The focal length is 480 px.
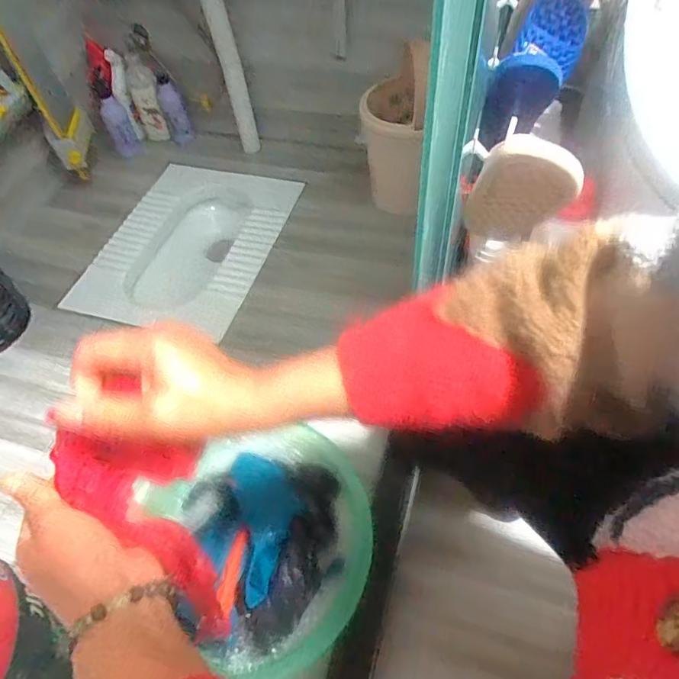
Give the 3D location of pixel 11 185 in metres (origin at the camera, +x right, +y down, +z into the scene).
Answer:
(-0.763, -0.357, 1.105)

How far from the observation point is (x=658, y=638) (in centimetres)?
20.3

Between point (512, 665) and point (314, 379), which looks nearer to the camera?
point (314, 379)

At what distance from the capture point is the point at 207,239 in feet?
4.25

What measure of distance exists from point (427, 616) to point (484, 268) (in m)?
0.60

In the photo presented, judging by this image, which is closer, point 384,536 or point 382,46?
point 384,536

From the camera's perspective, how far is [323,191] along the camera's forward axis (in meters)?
1.22

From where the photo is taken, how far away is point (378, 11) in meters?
0.98

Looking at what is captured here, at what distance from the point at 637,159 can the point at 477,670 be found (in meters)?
0.76

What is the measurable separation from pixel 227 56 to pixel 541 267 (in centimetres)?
121.1

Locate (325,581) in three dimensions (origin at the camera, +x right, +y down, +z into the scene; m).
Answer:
(-0.020, 0.337, 0.662)

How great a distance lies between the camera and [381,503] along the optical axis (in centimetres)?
73.0

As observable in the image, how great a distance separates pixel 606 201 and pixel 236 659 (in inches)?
31.98

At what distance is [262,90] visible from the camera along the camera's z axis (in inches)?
50.63

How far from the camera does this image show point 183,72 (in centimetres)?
129.2

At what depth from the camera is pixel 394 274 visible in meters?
1.10

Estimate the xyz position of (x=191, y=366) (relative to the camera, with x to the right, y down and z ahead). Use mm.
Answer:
(-91, 17, 292)

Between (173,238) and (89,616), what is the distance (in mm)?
1142

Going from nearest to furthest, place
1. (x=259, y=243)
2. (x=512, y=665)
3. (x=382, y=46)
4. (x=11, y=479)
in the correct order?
(x=11, y=479) → (x=512, y=665) → (x=382, y=46) → (x=259, y=243)

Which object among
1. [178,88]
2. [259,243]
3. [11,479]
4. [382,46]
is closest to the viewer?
[11,479]

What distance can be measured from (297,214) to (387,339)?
3.265ft

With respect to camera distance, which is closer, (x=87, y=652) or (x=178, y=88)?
(x=87, y=652)

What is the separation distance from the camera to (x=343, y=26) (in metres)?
1.06
